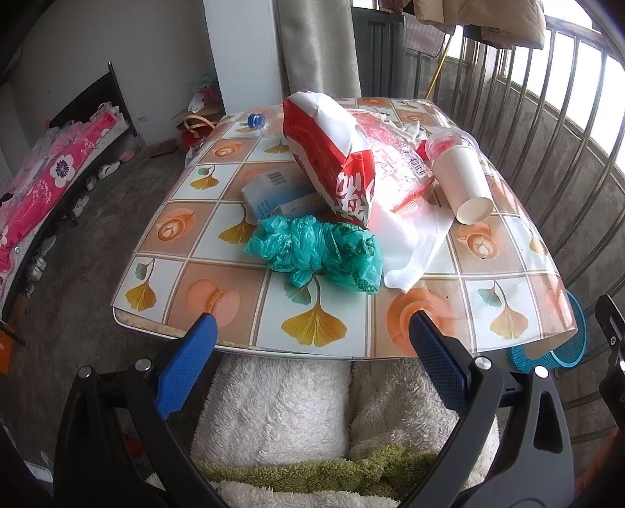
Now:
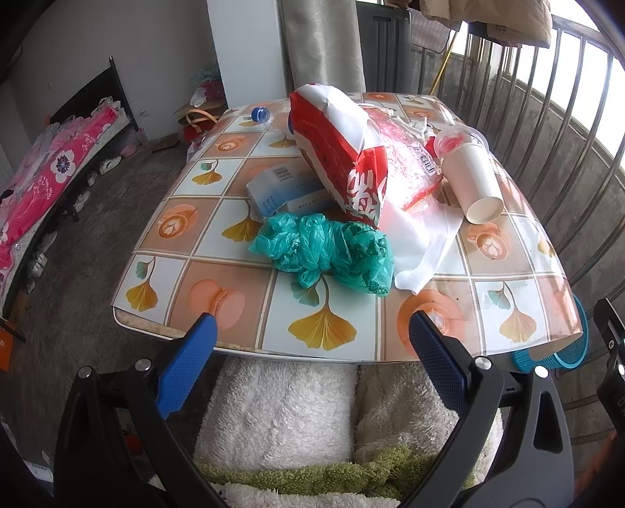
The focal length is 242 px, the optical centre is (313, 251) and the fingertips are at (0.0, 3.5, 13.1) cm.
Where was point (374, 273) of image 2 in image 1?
[363, 271]
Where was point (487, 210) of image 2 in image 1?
[477, 211]
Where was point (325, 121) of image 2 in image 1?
[316, 126]
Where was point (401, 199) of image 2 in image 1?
[390, 201]
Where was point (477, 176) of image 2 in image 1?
[466, 178]
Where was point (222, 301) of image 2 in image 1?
[218, 300]
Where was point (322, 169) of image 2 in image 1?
[313, 173]
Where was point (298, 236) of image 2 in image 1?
[289, 237]
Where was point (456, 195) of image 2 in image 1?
[446, 197]
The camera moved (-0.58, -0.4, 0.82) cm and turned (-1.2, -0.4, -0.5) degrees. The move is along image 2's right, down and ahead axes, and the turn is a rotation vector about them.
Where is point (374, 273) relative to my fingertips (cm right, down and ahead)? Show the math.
In image 1: (363, 271)
Lens distortion: small
Without the rotation = (363, 271) rotated by (1.2, 0.4, 0.5) degrees = (365, 266)
Disparity in x = 365 − 374 = -9 px, too small to triangulate
Depth by eye ≈ 17.5 cm
Right of the camera = (x − centre x) × depth ÷ focal length = (374 − 313) × 17.5 ÷ 242 = 4.4 cm
Down from the camera = (y − centre y) × depth ÷ focal length = (273 − 251) × 17.5 ÷ 242 = 1.6 cm
Offset = (right, down, depth) − fingertips = (4.4, 1.6, 17.5) − (0.0, 3.5, 13.1) = (4.4, -1.9, 4.4) cm
Between the fingers? no
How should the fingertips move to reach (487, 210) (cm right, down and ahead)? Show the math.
In image 1: (477, 211)
Lens distortion: too large to triangulate
Depth by eye ≈ 22.6 cm
Right of the camera ≈ 20.2 cm
Down from the camera ≈ -4.7 cm
Offset = (right, down, depth) − fingertips = (20.2, -4.7, 22.6) − (0.0, 3.5, 13.1) = (20.2, -8.2, 9.5) cm
Between the fingers? no
